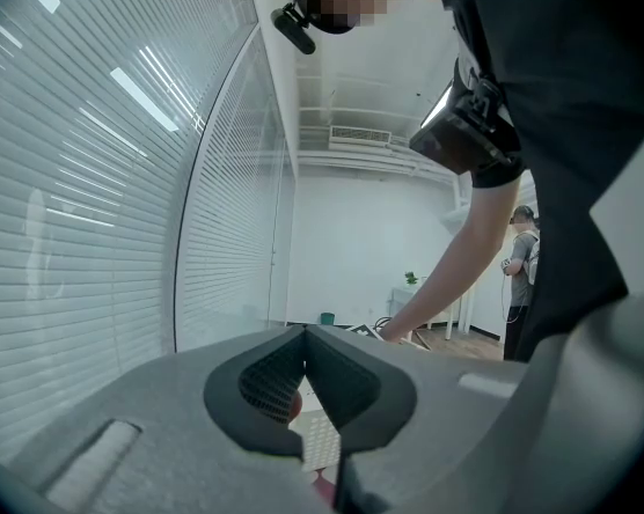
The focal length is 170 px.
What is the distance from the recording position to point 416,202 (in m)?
2.958

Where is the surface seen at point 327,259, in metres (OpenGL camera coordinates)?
(0.084, -0.048, -2.813)

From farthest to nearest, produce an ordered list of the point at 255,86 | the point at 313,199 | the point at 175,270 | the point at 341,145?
the point at 313,199 > the point at 341,145 > the point at 255,86 > the point at 175,270

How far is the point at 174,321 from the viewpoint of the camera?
0.372 meters

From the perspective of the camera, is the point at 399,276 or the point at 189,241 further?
the point at 399,276

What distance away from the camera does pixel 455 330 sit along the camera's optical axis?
275.2cm

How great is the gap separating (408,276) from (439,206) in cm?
155.3

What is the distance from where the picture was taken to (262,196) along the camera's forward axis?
1225 millimetres

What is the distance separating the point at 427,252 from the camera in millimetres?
2945

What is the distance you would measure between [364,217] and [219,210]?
8.423 feet

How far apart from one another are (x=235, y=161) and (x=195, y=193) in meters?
0.398

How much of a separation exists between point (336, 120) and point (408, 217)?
80.83 inches

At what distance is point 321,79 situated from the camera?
1.594m

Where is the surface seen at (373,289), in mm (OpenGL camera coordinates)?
(853, -552, -2863)

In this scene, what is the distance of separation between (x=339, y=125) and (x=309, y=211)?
155.6cm

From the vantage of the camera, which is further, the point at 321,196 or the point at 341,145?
the point at 321,196

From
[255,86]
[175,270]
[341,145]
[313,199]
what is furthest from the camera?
[313,199]

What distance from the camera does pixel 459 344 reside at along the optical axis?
90.89 inches

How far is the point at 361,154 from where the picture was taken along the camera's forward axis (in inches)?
97.73

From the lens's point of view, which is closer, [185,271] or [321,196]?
[185,271]

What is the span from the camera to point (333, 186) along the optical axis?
2.860m

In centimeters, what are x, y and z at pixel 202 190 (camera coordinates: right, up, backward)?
(-40.6, 22.2, -49.1)

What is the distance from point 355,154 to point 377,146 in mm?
415
